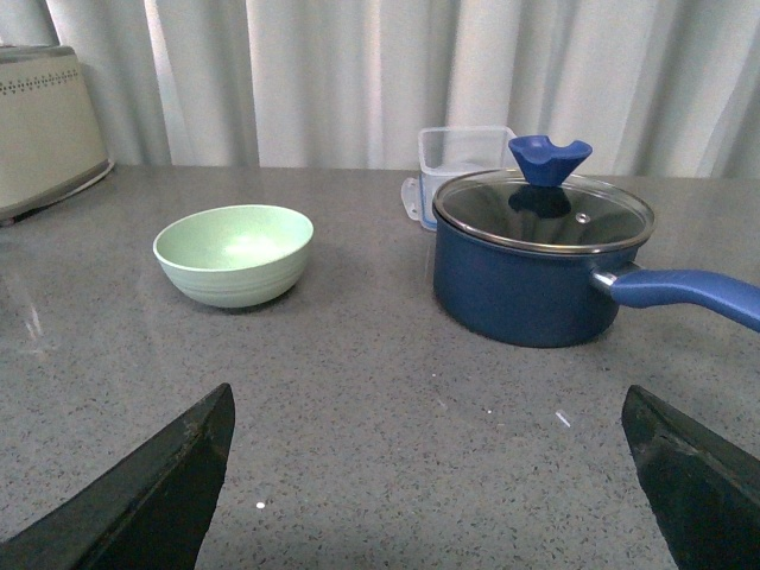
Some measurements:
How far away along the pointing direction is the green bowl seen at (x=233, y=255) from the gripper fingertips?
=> roughly 341mm
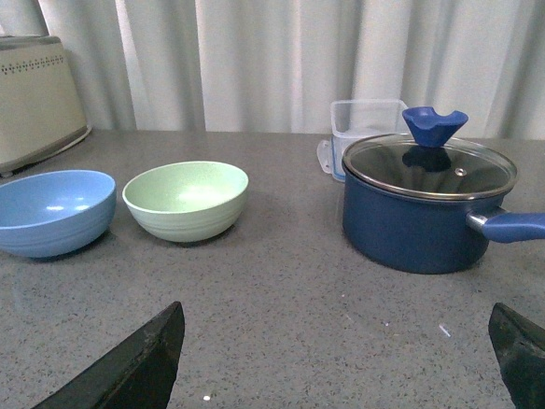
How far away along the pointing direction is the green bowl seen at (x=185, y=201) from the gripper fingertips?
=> roughly 343mm
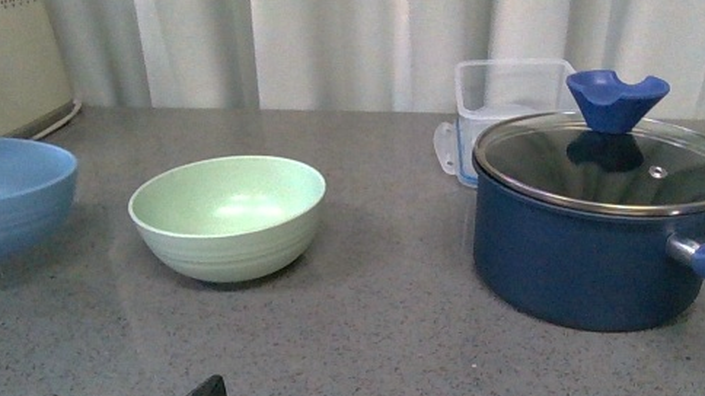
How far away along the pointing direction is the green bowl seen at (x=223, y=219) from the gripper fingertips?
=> roughly 339mm
